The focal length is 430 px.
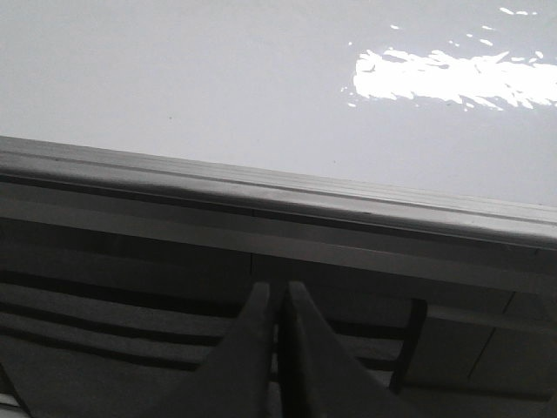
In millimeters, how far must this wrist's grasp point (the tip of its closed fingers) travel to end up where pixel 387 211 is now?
133

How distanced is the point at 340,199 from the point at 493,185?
83mm

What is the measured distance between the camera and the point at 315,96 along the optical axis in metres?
0.253

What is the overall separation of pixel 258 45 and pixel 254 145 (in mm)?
63

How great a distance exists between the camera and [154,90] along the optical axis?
0.856 ft

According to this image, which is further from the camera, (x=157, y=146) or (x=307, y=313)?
(x=157, y=146)

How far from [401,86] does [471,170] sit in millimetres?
61

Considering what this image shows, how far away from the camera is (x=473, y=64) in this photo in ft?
0.816

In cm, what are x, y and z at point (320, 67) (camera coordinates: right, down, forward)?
(2.5, -7.4, 25.6)

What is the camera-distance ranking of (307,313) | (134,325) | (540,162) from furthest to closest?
(134,325) > (540,162) > (307,313)

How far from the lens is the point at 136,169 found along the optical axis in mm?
248

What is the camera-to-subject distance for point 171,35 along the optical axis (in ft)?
0.876

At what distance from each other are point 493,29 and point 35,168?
277 millimetres

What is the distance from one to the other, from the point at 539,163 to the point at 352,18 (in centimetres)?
13.4

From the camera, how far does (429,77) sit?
0.250 m

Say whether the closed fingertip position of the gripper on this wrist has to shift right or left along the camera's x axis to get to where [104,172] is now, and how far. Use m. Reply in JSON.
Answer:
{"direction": "left", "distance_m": 0.100}

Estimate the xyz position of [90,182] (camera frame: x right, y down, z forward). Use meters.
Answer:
(-0.104, -0.005, 0.239)

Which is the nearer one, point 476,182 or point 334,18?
point 476,182

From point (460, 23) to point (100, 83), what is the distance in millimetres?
218

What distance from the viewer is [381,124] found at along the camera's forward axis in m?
0.247

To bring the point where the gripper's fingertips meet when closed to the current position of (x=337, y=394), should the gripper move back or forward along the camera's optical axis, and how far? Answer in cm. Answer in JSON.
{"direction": "back", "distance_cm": 4.9}

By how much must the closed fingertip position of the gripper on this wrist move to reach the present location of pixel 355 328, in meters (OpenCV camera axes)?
(0.064, 0.080, 0.239)

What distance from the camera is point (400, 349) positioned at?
0.366 m

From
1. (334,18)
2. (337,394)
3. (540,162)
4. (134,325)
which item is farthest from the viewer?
(134,325)

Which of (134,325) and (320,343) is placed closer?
(320,343)

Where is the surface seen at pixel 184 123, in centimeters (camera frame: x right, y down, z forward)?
(-5.6, -4.1, 25.5)

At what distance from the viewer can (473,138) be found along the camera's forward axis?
24.1 cm
